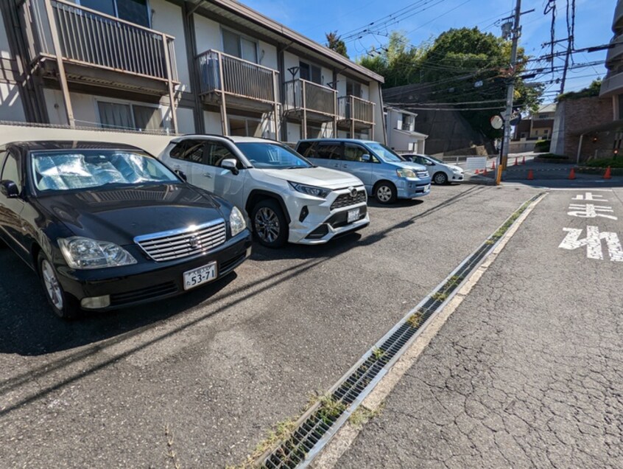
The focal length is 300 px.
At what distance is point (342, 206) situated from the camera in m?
4.40

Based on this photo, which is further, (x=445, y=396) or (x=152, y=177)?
(x=152, y=177)

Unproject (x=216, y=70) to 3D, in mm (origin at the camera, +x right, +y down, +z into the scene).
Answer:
(-2699, -4637, 8562)

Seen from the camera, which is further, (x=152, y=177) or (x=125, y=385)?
(x=152, y=177)

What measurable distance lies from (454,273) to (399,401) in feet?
8.09

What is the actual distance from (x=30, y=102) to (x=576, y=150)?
36180 millimetres

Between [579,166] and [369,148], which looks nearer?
[369,148]

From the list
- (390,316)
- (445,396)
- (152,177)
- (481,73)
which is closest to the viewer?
(445,396)

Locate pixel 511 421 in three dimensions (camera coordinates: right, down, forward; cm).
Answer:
(116, 108, 175)

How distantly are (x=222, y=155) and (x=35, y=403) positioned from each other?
396 centimetres

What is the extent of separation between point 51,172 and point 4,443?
2.58 m

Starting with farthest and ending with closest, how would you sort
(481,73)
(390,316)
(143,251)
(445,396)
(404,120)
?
(481,73) > (404,120) > (390,316) > (143,251) > (445,396)

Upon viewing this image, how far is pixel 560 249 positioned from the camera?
4.77 metres

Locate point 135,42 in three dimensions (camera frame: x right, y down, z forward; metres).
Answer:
(-4.03, -4.41, 6.95)

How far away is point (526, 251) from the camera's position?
4.69 meters

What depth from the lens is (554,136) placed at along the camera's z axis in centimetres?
3094

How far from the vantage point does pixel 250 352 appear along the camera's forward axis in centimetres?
232

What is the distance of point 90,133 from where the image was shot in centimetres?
627

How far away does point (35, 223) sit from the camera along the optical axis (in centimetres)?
258

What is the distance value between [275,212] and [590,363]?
141 inches

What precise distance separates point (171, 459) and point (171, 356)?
85 cm

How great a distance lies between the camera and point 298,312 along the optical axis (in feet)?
9.53

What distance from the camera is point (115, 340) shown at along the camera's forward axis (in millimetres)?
2414
